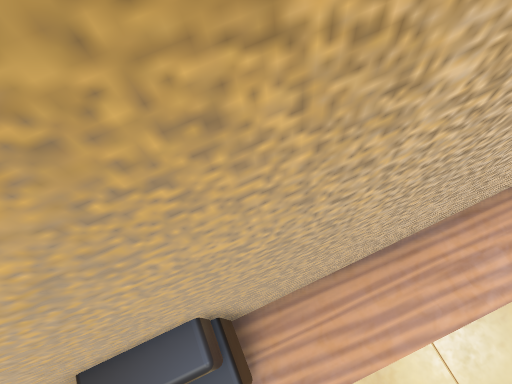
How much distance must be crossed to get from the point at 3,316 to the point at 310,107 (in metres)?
0.184

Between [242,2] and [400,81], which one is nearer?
[242,2]

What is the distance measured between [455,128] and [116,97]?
0.208 m

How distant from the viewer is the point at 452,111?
0.180 meters

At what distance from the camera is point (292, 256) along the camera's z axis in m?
0.320

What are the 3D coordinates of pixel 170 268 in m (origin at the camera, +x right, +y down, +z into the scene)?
(-0.055, 0.050, 0.203)

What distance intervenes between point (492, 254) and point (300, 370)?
0.381 meters

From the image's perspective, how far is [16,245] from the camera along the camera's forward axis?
0.382 feet

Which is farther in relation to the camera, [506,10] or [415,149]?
[415,149]

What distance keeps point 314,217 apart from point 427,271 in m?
0.408

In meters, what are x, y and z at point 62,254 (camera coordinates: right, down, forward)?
(-0.083, 0.027, 0.135)

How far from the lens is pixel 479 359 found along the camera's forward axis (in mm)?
1125

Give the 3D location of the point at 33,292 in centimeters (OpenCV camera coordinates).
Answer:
(-10.9, 4.9, 15.3)

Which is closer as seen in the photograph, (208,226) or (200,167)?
(200,167)

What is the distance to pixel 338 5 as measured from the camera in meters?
0.086

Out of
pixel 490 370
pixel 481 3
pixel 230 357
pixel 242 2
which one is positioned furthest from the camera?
pixel 490 370

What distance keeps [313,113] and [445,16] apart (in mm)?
54

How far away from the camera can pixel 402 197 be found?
0.994 feet

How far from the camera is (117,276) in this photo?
0.587 feet

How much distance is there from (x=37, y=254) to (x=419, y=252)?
0.576m

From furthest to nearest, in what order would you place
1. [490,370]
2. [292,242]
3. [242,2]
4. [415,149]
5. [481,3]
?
[490,370]
[292,242]
[415,149]
[481,3]
[242,2]

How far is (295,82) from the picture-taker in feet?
0.345

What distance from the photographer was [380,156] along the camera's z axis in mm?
192
